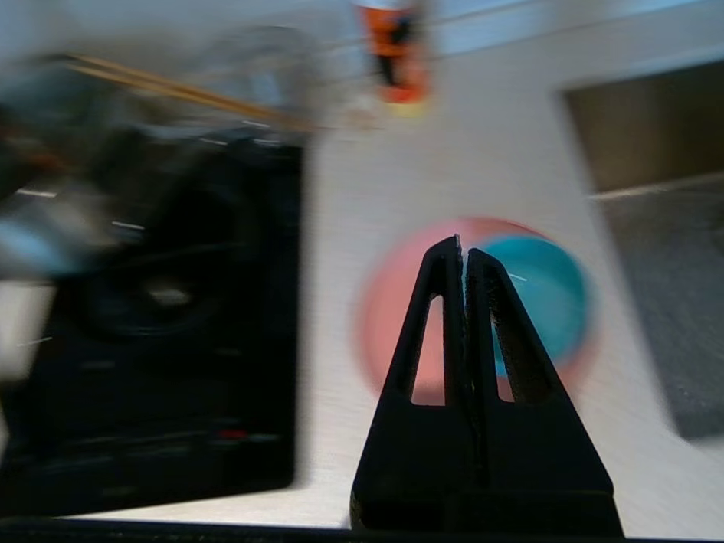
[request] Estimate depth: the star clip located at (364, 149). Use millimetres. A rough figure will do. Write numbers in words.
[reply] no star clip in view
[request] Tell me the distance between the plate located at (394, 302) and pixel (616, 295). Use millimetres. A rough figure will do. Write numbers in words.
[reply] one hundred ninety-four millimetres
